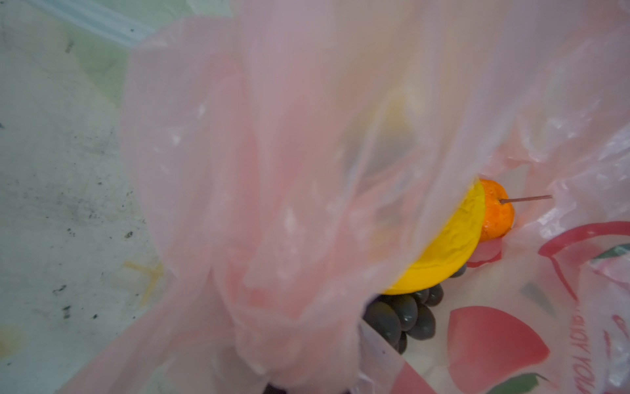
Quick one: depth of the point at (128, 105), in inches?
5.3 inches

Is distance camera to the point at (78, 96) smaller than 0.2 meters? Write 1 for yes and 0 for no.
1

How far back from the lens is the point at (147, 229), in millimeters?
129 millimeters

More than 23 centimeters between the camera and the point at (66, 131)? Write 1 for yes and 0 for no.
0

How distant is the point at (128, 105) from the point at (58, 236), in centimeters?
7.7 centimeters

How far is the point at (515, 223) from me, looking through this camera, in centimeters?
17.9 centimeters

